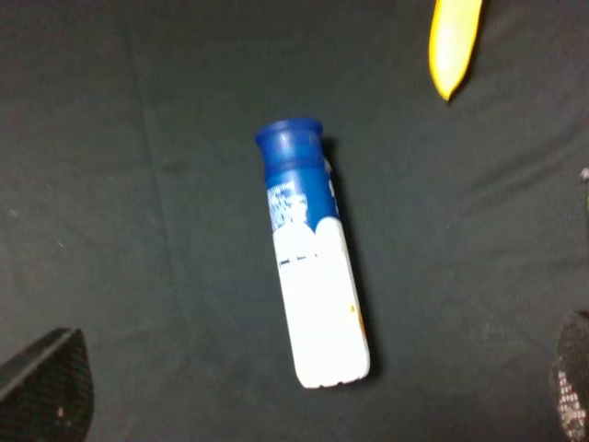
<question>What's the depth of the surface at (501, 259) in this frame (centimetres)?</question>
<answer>41.0 cm</answer>
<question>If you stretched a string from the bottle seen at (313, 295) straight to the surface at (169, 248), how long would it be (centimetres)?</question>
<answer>11.6 cm</answer>
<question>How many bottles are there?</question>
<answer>One</answer>
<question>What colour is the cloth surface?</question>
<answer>The cloth surface is black.</answer>
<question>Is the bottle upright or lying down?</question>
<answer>Lying down</answer>
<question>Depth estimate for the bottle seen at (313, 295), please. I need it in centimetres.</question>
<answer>36.4 cm</answer>
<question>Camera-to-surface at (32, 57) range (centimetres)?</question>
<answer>42.8 cm</answer>
